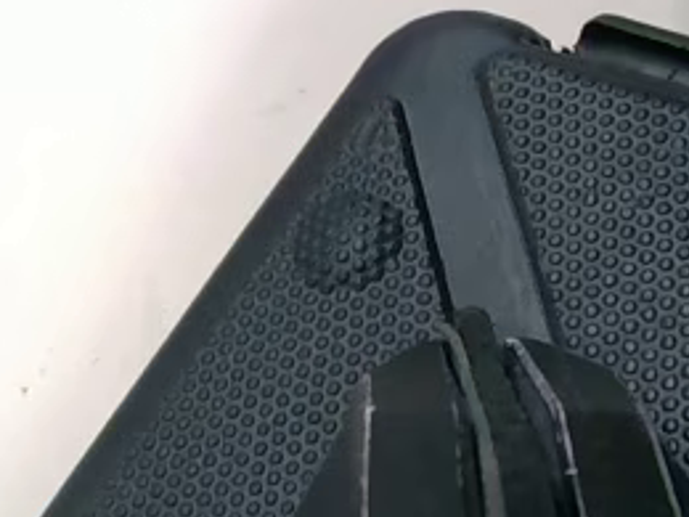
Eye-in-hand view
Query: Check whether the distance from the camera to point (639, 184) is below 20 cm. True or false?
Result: True.
